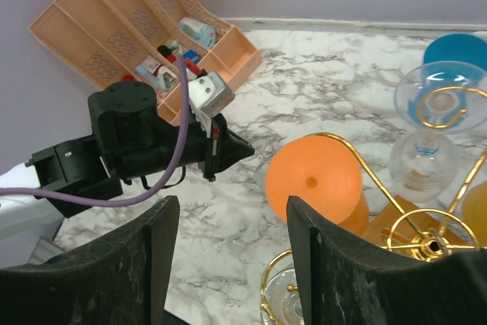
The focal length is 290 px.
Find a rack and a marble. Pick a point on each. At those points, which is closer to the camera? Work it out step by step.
Rack: pixel (102, 34), depth ≈ 73.2 cm
Marble: pixel (319, 87), depth ≈ 64.9 cm
Depths: 64.9 < 73.2
Closer to the camera: marble
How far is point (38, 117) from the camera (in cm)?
70.1
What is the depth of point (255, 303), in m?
0.537
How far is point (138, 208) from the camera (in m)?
0.704
